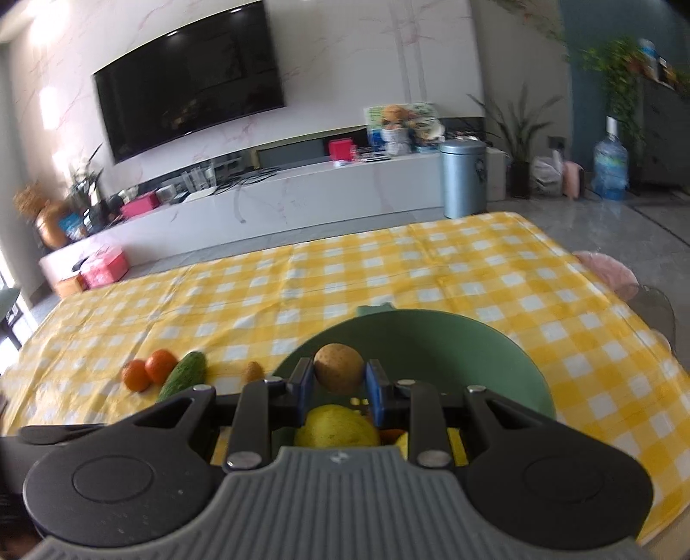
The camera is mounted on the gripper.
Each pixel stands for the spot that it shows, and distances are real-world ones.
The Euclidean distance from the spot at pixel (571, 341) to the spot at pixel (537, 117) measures 211 centimeters.
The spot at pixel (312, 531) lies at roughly 4 centimeters from the camera.
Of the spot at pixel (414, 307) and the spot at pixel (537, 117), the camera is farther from the spot at pixel (537, 117).
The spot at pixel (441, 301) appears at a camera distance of 39 centimeters.
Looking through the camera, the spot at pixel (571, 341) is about 29 centimeters away.
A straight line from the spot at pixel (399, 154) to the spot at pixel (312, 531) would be 185 centimeters long.
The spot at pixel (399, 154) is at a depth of 168 centimeters.
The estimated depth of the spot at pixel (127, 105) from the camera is 143 centimeters.
